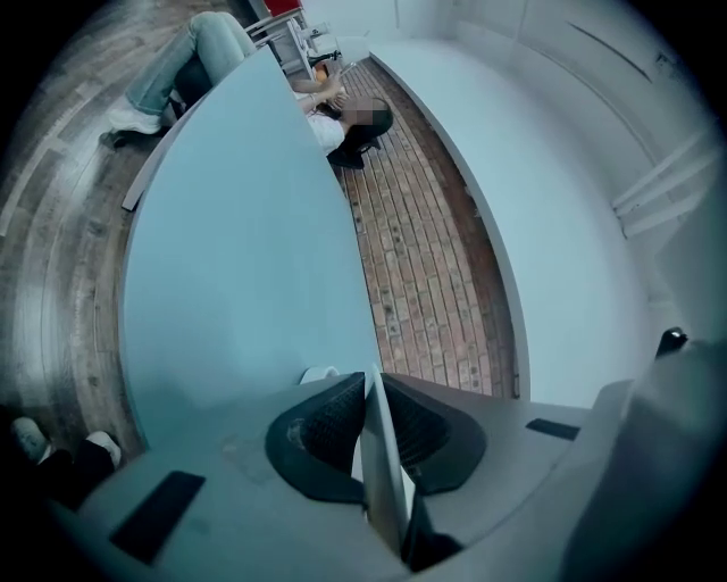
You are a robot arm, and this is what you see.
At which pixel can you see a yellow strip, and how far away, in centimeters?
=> yellow strip not found
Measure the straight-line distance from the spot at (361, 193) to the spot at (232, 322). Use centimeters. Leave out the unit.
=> 98.6
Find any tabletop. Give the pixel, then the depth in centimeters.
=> (226, 263), 10.7 centimeters
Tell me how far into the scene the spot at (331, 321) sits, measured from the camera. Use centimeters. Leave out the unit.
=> 29.1
